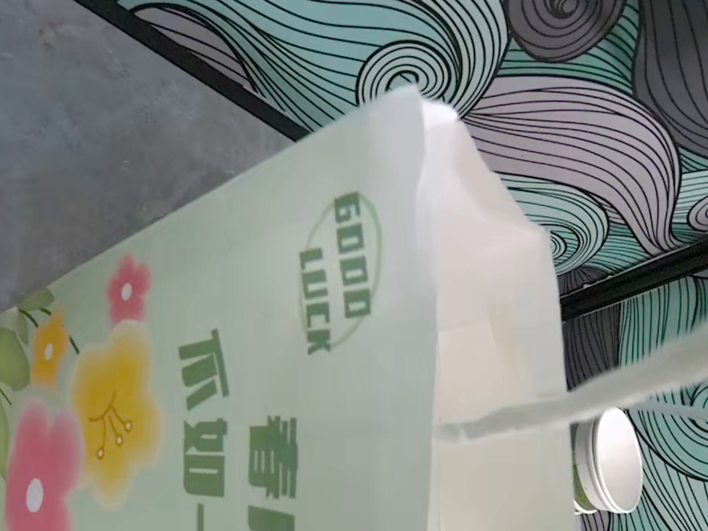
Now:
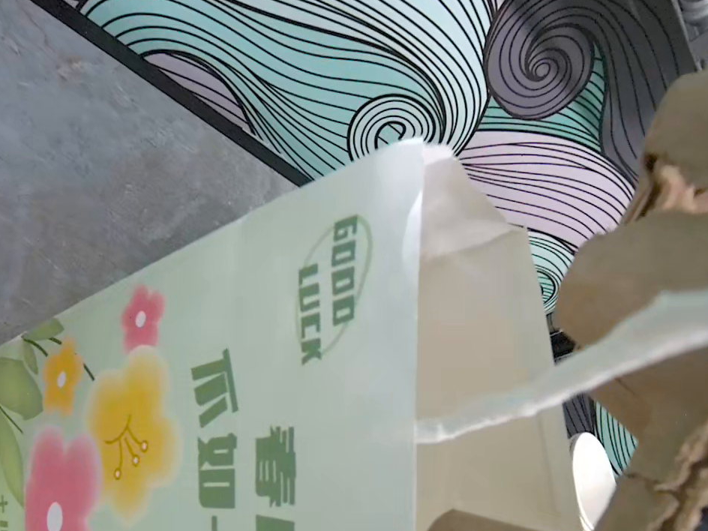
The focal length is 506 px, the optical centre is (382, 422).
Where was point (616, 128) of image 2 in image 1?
[650, 67]
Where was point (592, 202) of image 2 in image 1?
[622, 150]
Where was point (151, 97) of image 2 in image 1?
[143, 58]
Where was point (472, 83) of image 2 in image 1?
[491, 24]
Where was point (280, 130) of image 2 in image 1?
[283, 86]
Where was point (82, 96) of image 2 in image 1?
[69, 64]
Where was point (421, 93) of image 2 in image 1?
[434, 38]
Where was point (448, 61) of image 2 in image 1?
[465, 0]
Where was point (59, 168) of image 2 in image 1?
[50, 147]
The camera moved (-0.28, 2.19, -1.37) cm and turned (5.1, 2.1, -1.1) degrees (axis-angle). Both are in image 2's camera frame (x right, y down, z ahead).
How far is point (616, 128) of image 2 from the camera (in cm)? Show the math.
Same point in image 1: (650, 67)
Lens distortion: small, but non-square pixels can throw off triangulation
Depth ≈ 52.0 cm
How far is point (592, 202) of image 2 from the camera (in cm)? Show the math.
Same point in image 1: (622, 150)
Lens distortion: small, but non-square pixels can throw off triangulation
Depth ≈ 61.3 cm
